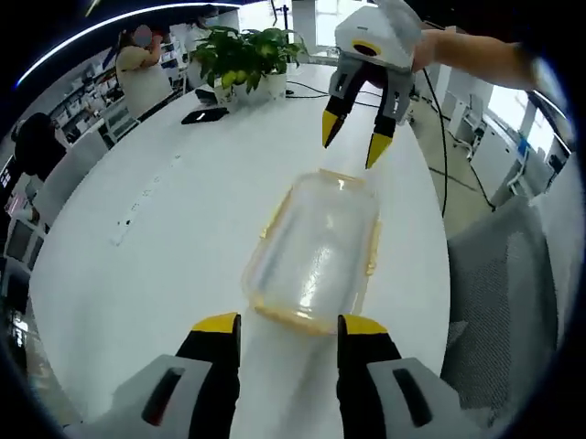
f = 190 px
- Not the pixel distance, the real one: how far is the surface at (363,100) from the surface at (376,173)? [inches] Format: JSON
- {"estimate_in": 20}
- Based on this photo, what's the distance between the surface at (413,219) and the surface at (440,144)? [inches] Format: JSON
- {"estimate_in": 118}
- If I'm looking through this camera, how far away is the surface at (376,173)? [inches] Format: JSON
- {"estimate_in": 14}
